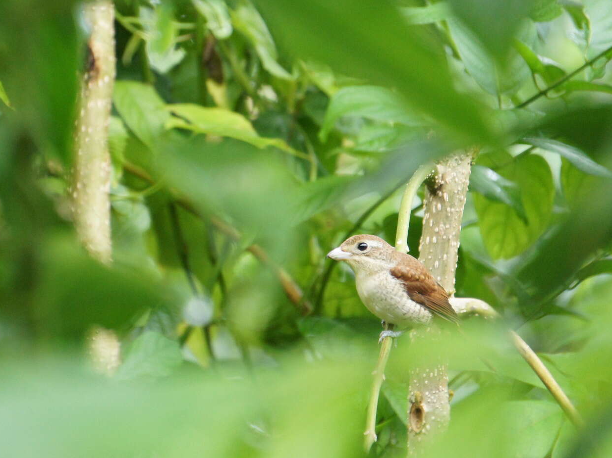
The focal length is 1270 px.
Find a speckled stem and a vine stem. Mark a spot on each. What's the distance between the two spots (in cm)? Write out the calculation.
Speckled stem: pixel (441, 269), depth ≈ 87.2 cm
Vine stem: pixel (389, 340), depth ≈ 94.1 cm
Difference across the image ≈ 6.5 cm
Depth difference = 94.1 - 87.2 = 6.9 cm
Distance = sqrt(difference across the image^2 + depth difference^2) = sqrt(6.5^2 + 6.9^2) = 9.5 cm
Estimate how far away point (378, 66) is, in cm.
48.0
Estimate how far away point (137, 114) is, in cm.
143.0
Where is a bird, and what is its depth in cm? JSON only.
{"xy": [394, 285], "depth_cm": 98.6}
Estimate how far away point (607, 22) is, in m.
1.230
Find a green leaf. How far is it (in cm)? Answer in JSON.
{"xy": [301, 1], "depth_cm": 48.3}
